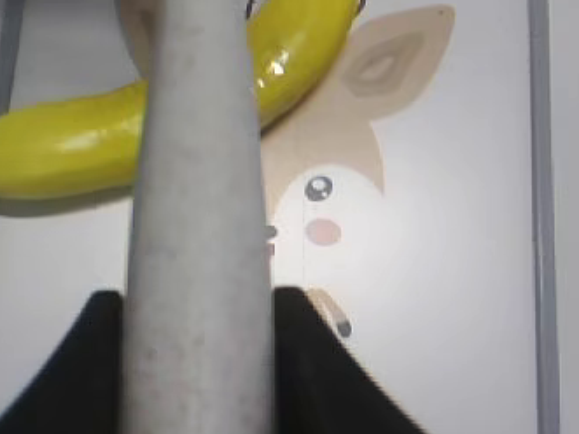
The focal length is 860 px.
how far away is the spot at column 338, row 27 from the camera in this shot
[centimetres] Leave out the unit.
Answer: 32.5
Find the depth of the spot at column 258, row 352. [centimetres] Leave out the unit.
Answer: 9.6
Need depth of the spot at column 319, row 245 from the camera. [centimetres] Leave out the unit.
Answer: 32.9
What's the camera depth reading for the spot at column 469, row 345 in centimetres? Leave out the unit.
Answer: 32.4
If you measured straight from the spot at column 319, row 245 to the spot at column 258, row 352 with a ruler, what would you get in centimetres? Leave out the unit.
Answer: 23.3
